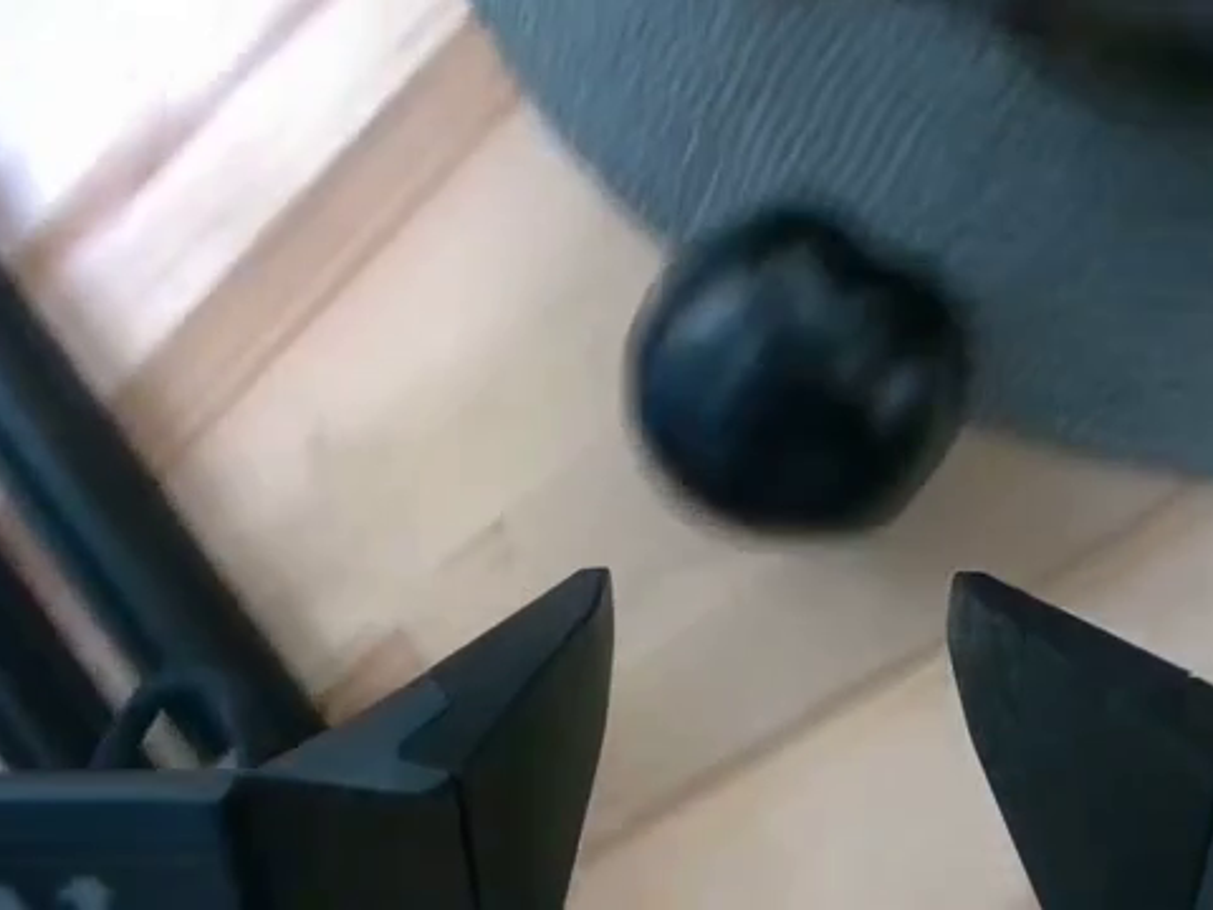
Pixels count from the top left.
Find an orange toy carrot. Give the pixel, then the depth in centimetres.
No orange toy carrot in view, so I can't say.
